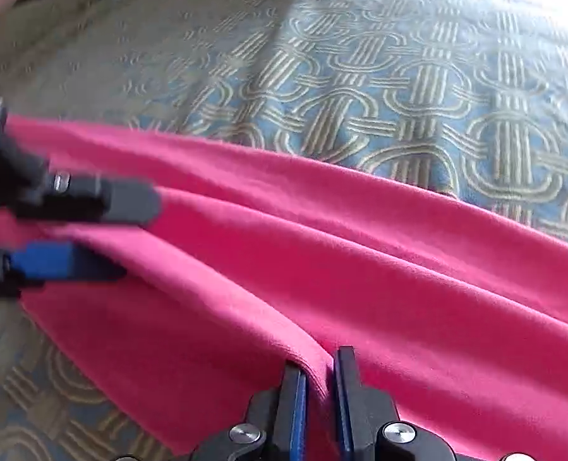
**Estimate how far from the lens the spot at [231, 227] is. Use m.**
0.188 metres

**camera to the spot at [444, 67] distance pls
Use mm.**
283 millimetres

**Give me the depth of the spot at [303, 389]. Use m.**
0.102 metres

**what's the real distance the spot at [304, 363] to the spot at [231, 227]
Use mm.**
89 millimetres

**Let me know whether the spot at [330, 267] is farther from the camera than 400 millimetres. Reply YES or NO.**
NO

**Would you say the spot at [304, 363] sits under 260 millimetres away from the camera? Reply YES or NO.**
YES

